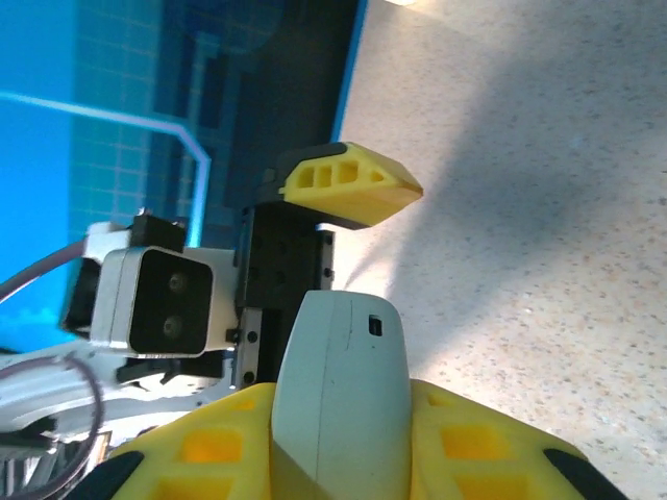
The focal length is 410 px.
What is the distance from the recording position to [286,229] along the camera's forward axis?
0.222 metres

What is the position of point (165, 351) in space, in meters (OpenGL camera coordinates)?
(-0.067, -0.038, -0.159)

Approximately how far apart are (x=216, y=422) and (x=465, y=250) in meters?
0.324

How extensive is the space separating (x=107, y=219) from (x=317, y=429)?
0.711 m

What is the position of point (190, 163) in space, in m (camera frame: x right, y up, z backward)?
(-0.244, 0.154, -0.686)

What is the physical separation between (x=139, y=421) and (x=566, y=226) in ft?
1.098

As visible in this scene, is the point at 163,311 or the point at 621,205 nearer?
the point at 163,311

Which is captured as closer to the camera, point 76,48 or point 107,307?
point 107,307

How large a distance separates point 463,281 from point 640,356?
15.3 cm

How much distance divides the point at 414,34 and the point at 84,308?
0.464m

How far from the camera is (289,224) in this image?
0.224m

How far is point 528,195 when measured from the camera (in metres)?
0.303

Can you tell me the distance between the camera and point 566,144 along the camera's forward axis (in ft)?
0.909

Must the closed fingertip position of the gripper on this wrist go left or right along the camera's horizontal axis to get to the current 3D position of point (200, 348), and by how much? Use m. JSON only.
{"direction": "left", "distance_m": 0.060}

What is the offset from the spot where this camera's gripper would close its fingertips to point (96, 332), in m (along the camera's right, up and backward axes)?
(-0.091, 0.005, -0.058)

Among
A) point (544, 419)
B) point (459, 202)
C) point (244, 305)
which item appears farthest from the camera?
point (459, 202)

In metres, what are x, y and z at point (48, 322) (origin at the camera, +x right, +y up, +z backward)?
(-0.468, -0.111, -0.659)

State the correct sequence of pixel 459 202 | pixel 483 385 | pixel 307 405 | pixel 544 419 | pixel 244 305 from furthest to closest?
1. pixel 459 202
2. pixel 483 385
3. pixel 544 419
4. pixel 244 305
5. pixel 307 405

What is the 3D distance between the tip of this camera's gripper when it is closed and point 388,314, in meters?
0.024

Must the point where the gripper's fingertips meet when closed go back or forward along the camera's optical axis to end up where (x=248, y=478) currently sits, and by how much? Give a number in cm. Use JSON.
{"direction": "back", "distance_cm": 2.9}

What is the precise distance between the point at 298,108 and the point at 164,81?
0.220 metres

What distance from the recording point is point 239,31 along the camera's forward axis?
25.53 inches

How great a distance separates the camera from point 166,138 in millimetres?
662

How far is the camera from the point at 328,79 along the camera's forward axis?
0.720m

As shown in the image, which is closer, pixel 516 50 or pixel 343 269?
pixel 516 50

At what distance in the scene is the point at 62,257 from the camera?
203 millimetres

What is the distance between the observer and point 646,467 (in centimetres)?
21.1
